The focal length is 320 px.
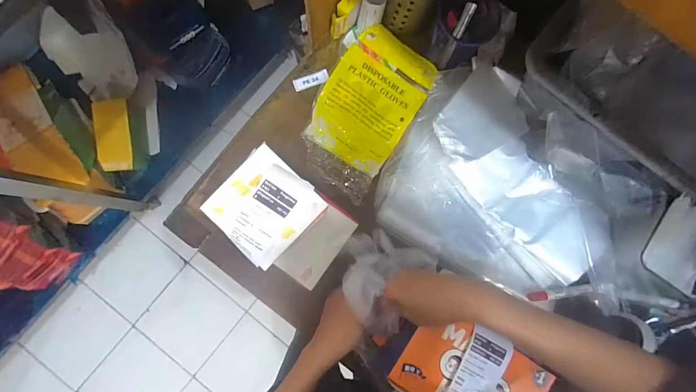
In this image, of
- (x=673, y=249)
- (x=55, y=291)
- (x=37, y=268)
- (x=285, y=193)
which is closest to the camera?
(x=285, y=193)

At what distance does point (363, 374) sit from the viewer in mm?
413

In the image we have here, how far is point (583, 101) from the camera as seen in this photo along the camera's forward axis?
44.4cm

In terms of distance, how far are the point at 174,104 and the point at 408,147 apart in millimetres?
1009

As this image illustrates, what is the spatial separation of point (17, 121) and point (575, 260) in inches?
61.23

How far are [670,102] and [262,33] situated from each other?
1.355 metres

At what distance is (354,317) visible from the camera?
1.292 ft

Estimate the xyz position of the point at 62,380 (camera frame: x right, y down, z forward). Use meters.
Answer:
(-1.086, 0.701, 1.211)

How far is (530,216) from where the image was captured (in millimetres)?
495

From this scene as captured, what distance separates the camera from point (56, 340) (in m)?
1.198

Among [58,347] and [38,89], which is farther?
[58,347]

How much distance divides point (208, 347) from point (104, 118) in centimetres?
90.9

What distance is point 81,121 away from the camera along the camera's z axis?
1084 millimetres

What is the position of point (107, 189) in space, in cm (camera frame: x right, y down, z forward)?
(-82.5, -2.2, 109.4)

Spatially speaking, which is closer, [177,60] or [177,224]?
[177,224]

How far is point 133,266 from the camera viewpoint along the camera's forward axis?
1280mm

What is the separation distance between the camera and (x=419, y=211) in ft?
1.624

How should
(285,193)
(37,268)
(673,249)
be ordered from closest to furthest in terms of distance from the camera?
(285,193) → (673,249) → (37,268)

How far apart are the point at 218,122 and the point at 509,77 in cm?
98.9

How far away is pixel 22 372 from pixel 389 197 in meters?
1.599

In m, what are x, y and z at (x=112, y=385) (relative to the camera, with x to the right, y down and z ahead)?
(-0.935, 0.752, 1.261)

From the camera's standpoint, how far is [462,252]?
1.658 feet

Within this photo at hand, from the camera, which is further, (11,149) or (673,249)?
(11,149)
